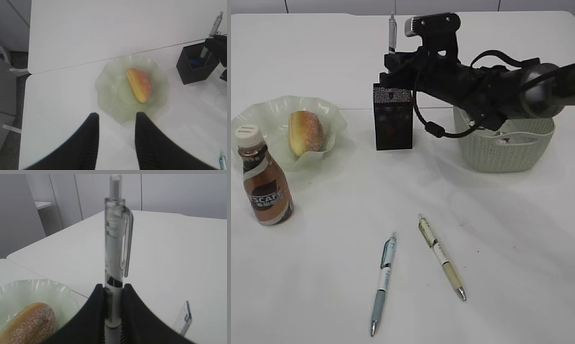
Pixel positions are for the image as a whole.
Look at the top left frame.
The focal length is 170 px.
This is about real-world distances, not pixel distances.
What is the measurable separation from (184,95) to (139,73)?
0.517 ft

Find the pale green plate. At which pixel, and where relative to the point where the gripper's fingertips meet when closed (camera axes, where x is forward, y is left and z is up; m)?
(106, 92), offset (0.430, 0.026, -0.010)

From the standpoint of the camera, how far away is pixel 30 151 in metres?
0.55

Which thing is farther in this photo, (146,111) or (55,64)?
(55,64)

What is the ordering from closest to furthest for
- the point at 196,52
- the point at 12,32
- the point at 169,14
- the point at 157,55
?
the point at 196,52
the point at 157,55
the point at 169,14
the point at 12,32

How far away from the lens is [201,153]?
47.2 centimetres

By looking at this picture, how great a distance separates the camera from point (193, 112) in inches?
20.40

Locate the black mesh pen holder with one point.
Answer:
[196, 67]

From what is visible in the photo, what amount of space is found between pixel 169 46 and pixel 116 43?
19.2 cm

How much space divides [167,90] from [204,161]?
21.0 cm

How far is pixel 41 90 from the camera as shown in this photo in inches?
24.77

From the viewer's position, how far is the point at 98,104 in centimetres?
51.6

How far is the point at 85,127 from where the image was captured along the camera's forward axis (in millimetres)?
95

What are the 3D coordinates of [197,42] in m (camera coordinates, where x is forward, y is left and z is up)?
(0.611, -0.288, 0.127)

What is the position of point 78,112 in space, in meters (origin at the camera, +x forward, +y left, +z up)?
(0.572, 0.117, -0.110)

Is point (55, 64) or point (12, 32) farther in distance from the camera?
point (12, 32)

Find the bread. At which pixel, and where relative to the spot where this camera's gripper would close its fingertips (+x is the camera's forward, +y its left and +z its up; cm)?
(140,84), offset (39.5, -7.4, 1.7)

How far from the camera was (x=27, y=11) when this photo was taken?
3.476 ft

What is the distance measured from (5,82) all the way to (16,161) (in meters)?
0.58

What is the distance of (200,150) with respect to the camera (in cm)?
47.5
